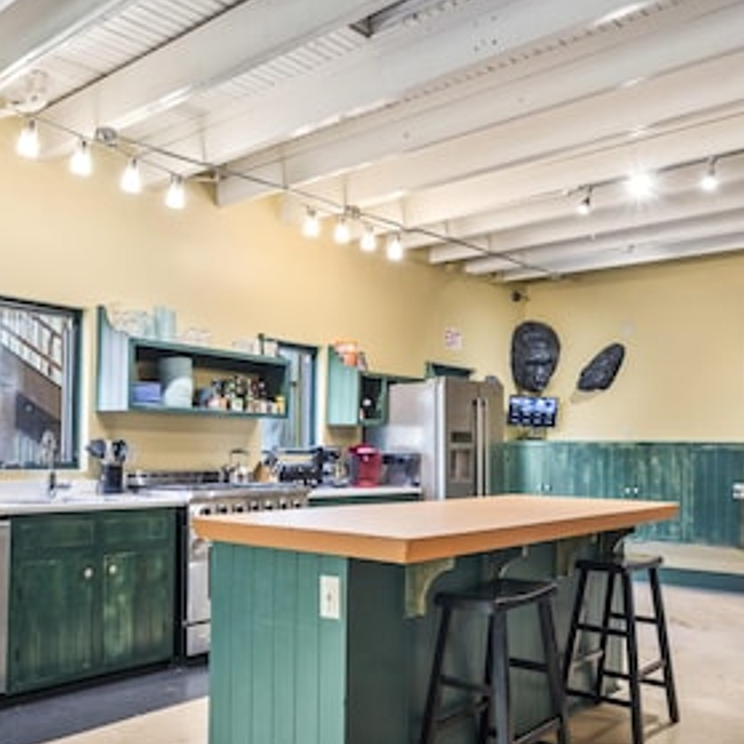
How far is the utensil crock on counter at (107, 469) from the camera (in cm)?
467.6
